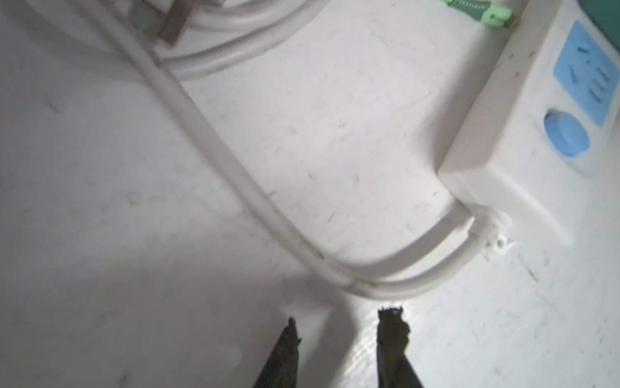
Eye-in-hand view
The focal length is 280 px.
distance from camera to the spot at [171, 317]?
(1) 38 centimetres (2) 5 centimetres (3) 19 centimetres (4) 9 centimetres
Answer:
(4) 9 centimetres
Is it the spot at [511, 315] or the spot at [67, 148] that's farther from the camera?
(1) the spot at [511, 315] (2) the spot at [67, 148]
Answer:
(1) the spot at [511, 315]
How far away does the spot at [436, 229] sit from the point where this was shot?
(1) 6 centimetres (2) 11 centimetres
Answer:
(2) 11 centimetres
